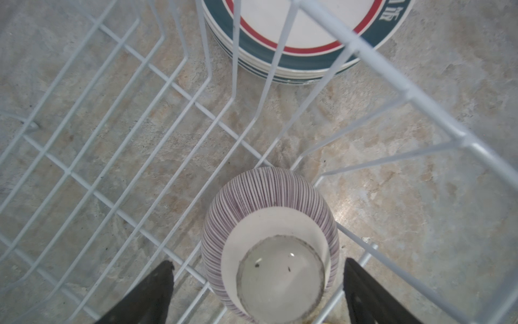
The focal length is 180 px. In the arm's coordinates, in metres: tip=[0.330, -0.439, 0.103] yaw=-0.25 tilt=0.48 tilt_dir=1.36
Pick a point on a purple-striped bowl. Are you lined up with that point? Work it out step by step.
Purple-striped bowl: pixel (268, 196)
Where the gripper would land: (253, 265)
Gap right in the picture ~ 0.010 m
Gap up in the picture ~ 0.033 m
Picture right, in the arm's axes = (cos(yaw), sin(yaw)) = (cos(-0.25), sin(-0.25)) = (0.969, -0.247)
Picture up, in the arm's axes = (-sin(yaw), cos(yaw)) = (0.247, 0.969)
Move = gap right * picture right + gap up * picture up = 0.010 * (0.969, -0.247) + 0.033 * (0.247, 0.969) = (0.018, 0.030) m
Target = tip + move = (0.330, -0.439) + (0.018, 0.030) = (0.348, -0.409) m
Distance to move = sqrt(0.018**2 + 0.030**2) = 0.035 m
Lined up (within 0.02 m)? 0.035 >= 0.02, so no
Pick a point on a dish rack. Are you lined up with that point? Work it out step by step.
Dish rack: pixel (464, 141)
Where the gripper would land: (253, 265)
Gap right in the picture ~ 0.078 m
Gap up in the picture ~ 0.058 m
Picture right, in the arm's axes = (cos(yaw), sin(yaw)) = (cos(-0.25), sin(-0.25)) = (0.969, -0.247)
Picture up, in the arm's axes = (-sin(yaw), cos(yaw)) = (0.247, 0.969)
Move = gap right * picture right + gap up * picture up = 0.078 * (0.969, -0.247) + 0.058 * (0.247, 0.969) = (0.090, 0.037) m
Target = tip + move = (0.330, -0.439) + (0.090, 0.037) = (0.420, -0.402) m
Distance to move = sqrt(0.090**2 + 0.037**2) = 0.097 m
Lined up (within 0.02 m)? 0.097 >= 0.02, so no
